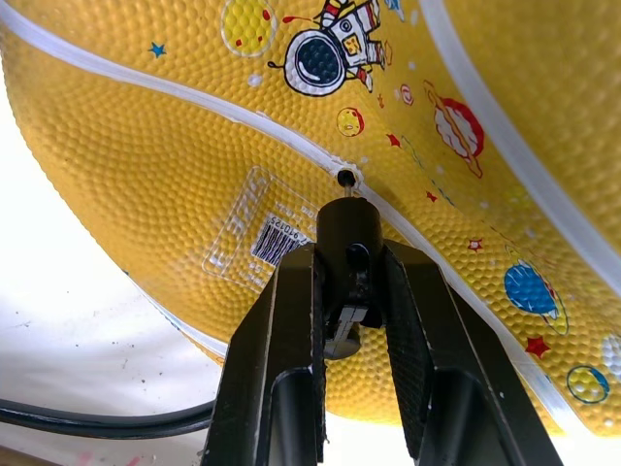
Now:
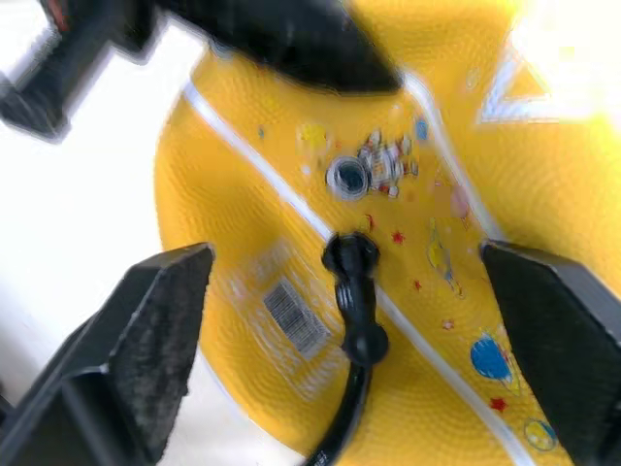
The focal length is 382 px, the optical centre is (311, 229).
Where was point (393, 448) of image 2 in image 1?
hidden
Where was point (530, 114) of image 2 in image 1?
out of view
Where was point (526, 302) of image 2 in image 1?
on the gripper
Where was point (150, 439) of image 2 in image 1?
on the gripper
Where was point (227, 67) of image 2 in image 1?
out of view
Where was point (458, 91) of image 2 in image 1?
out of view
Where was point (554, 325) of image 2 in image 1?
on the gripper
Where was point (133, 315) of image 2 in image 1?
on the gripper
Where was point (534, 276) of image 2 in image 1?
on the gripper
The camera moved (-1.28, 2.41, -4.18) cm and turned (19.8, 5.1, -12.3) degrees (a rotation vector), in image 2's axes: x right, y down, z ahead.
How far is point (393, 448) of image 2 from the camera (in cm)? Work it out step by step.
Same point in image 1: hidden, so can't triangulate
Depth ≈ 11.4 cm
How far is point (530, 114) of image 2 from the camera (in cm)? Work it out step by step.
Same point in image 1: out of view, so can't triangulate
Depth ≈ 8.6 cm
